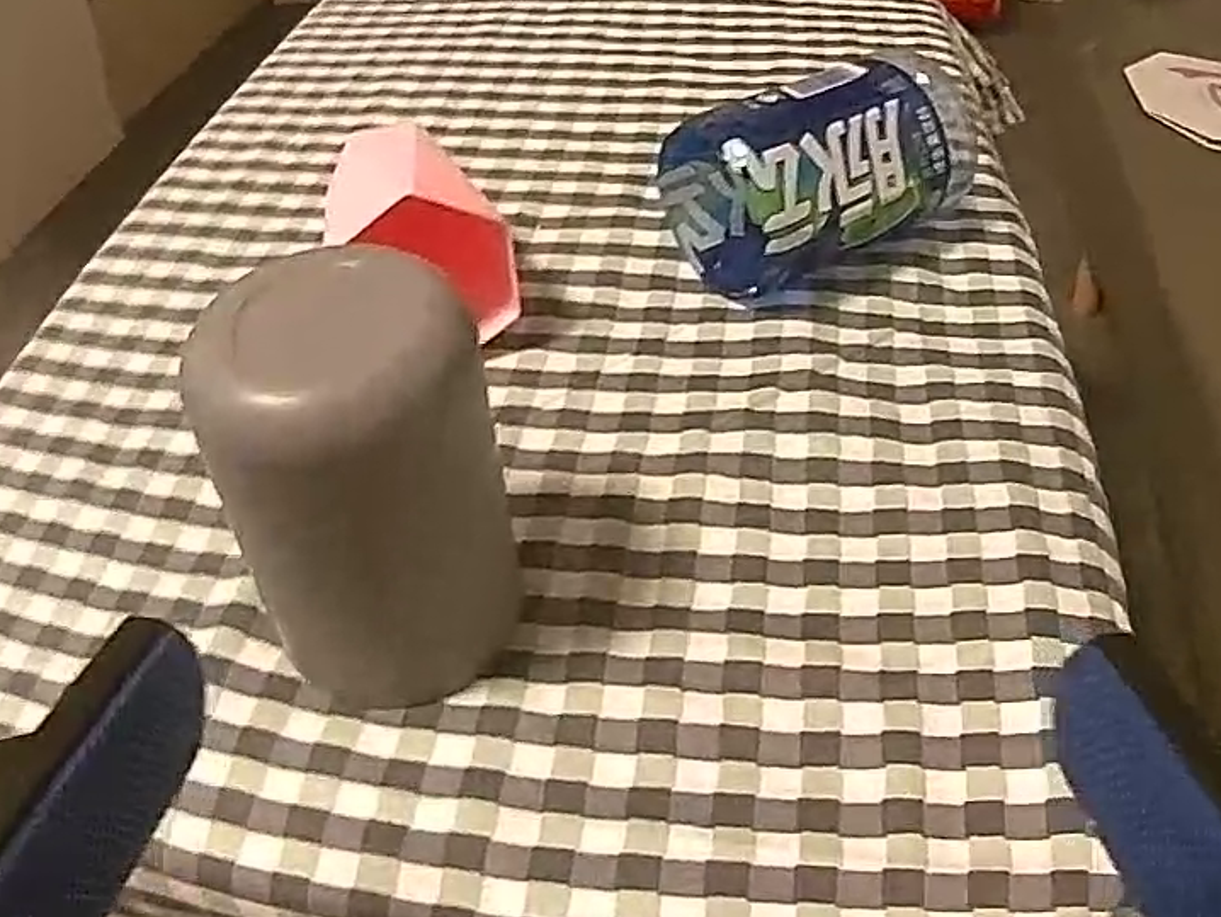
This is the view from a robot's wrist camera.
To give the blue bottle at (781, 182) more sideways clearance from the pink hexagonal cup, which way should the blue bottle at (781, 182) be slid in the image, right or left?

Right.

If the blue bottle at (781, 182) and the pink hexagonal cup got mixed up and traded places, where would the pink hexagonal cup sit relative to the blue bottle at (781, 182) afterward, left or right?

Right.

